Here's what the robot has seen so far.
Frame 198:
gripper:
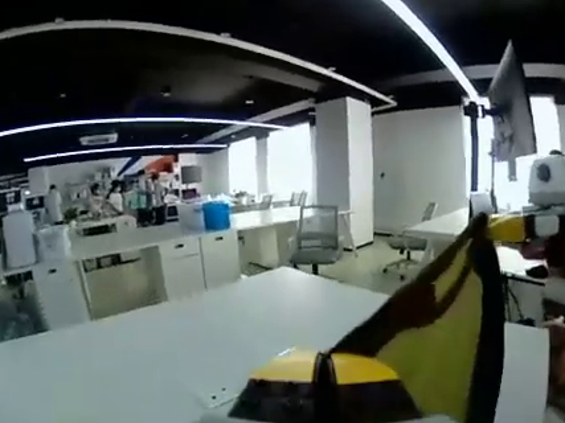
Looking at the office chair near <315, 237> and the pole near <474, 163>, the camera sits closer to the pole.
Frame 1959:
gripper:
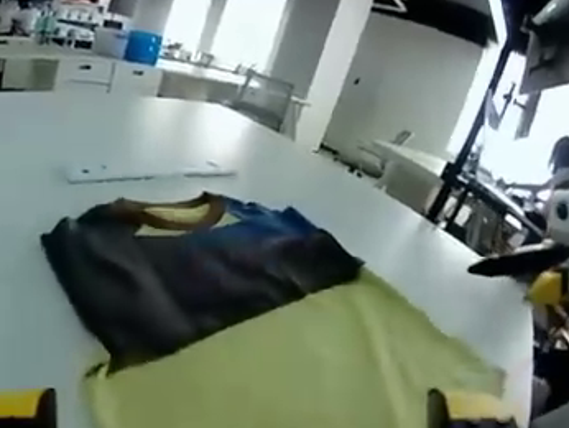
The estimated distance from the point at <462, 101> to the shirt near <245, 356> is 5.07 meters.
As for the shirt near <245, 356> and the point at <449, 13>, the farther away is the point at <449, 13>.
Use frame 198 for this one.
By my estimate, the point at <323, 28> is 2.70 meters from the camera.
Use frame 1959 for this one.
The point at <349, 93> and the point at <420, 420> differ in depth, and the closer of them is the point at <420, 420>.
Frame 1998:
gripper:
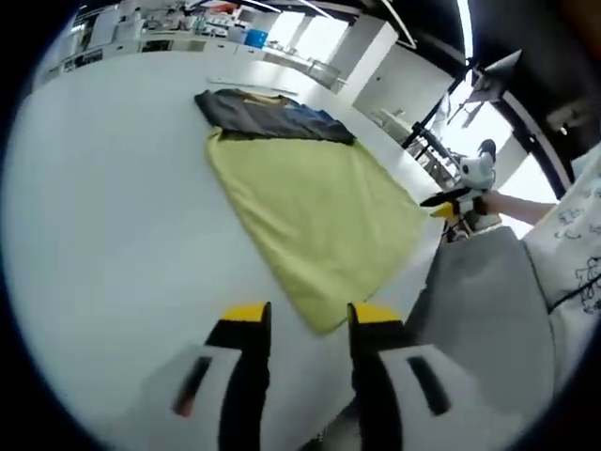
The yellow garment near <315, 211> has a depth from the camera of 0.22 meters.
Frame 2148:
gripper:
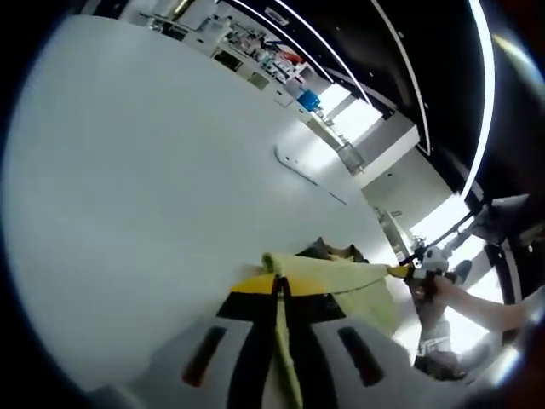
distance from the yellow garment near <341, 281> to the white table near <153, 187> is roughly 0.23 meters
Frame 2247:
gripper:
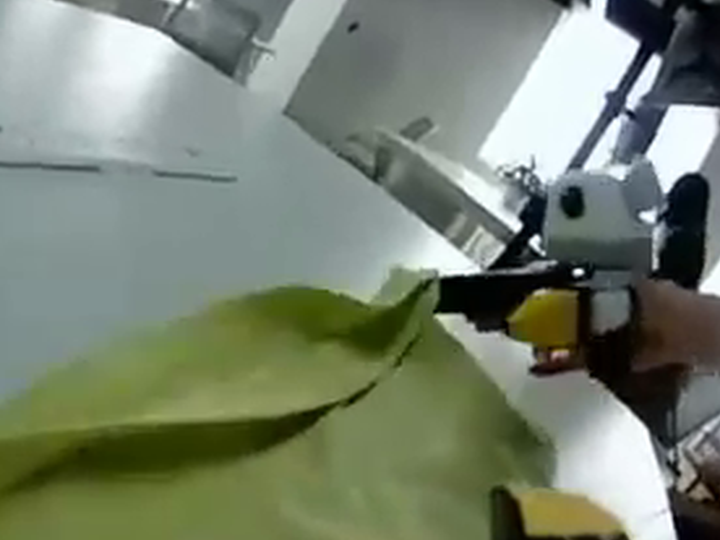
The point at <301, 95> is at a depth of 5.17 meters.
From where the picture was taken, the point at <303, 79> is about 5.13 meters away.
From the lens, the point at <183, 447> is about 0.17 meters away.
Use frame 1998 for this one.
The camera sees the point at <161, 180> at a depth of 0.15 meters.
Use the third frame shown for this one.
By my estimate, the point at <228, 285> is 0.13 meters from the camera.
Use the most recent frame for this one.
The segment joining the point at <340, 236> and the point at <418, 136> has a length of 2.95 meters.
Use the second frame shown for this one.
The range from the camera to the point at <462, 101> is 4.25 meters.
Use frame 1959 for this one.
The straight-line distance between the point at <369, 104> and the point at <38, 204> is 5.21 meters.
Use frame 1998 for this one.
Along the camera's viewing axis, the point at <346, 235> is 0.22 meters out.
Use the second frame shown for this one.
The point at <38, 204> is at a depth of 0.31 meters.
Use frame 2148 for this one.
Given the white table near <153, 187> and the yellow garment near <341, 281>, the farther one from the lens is the yellow garment.
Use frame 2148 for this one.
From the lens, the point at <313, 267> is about 0.17 meters away.
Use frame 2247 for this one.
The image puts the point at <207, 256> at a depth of 0.32 meters.
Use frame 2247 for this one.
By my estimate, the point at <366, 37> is 4.95 meters from the camera.
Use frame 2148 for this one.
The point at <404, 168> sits 4.20 meters from the camera.
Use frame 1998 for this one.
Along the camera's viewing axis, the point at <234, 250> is 0.15 meters out.
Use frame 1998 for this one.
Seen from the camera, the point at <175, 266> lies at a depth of 0.12 meters.
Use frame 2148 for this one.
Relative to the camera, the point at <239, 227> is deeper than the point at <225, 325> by 0.11 meters.
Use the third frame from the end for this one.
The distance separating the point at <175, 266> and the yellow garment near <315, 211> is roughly 0.15 meters.
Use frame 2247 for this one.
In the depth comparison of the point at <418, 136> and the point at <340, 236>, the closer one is the point at <340, 236>.
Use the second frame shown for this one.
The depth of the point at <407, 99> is 4.68 meters.
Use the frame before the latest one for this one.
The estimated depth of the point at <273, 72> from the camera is 4.81 meters.
